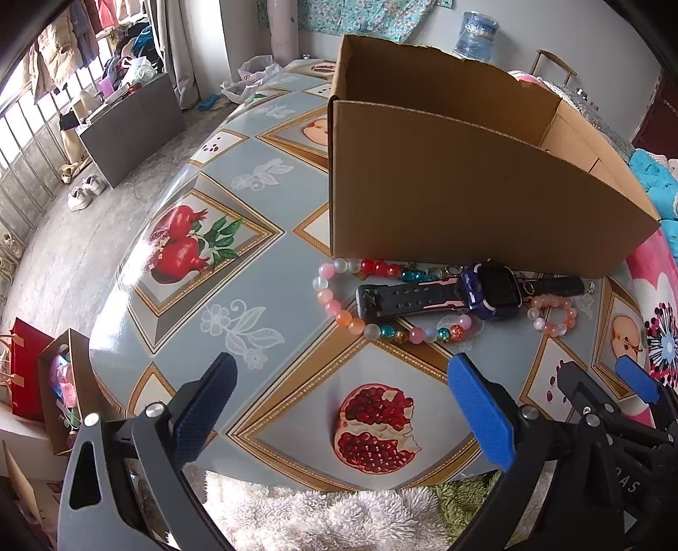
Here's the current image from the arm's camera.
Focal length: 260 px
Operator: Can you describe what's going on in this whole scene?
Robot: A robot gripper with blue pads reaches toward a table with a patterned covering, where a cardboard box, a smartwatch and beaded jewelry are sitting. Behind it is a lived-in room with clothes hanging by a railing, shoes on the floor and a large water bottle at the back.
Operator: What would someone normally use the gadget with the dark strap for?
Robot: Telling time on the wrist
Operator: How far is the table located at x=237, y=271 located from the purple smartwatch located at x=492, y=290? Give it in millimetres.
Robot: Around 168 mm.
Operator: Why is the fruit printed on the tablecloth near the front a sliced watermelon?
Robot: It's actually a cut-open pomegranate, not a watermelon.
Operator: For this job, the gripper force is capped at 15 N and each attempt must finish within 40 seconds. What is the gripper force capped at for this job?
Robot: 15 N
